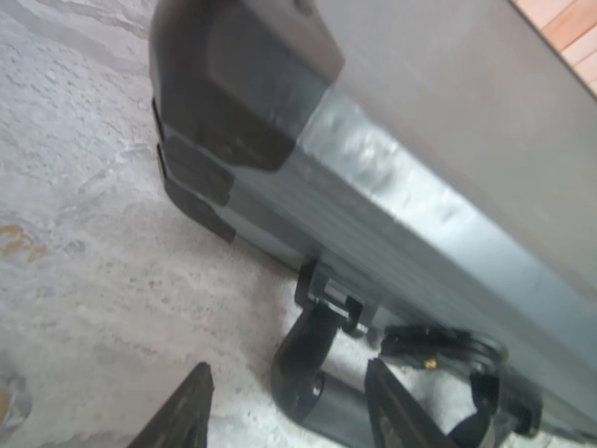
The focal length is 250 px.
Q1. How far does the camera sit from the handle at pixel (302, 349) in cm? A rough figure will do. Tell me briefly.
A1. About 11 centimeters from the camera.

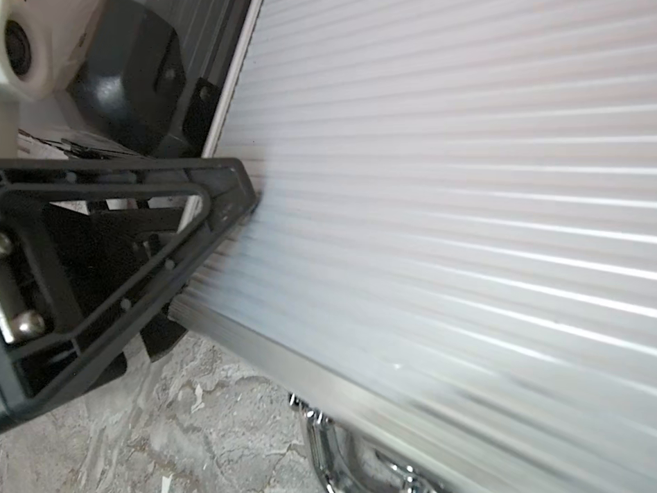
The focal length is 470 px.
Q2. How far does the camera sit from point (264, 110) in cm? A rough figure will do. Tell me briefly.
A2. About 17 centimeters from the camera.

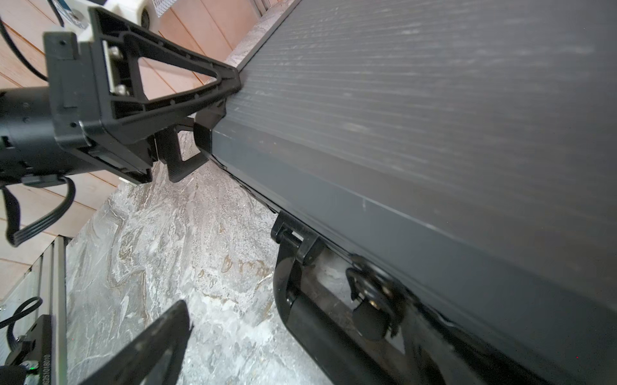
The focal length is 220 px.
Q3. How far does the camera sit from point (61, 260) in cm? A rough figure will do. Tell me briefly.
A3. About 40 centimeters from the camera.

